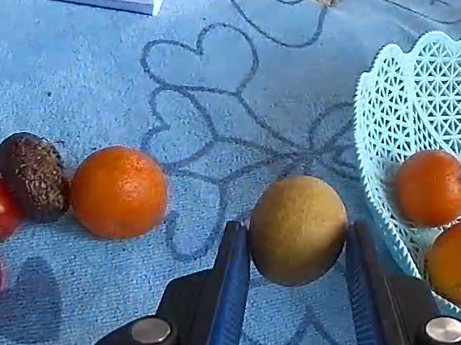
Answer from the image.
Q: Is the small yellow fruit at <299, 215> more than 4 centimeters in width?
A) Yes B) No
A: B
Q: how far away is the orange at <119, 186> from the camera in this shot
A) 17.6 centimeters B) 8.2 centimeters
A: A
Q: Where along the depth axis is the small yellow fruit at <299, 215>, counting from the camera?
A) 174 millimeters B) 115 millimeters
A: B
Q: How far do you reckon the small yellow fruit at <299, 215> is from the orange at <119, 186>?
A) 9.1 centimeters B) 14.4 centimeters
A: A
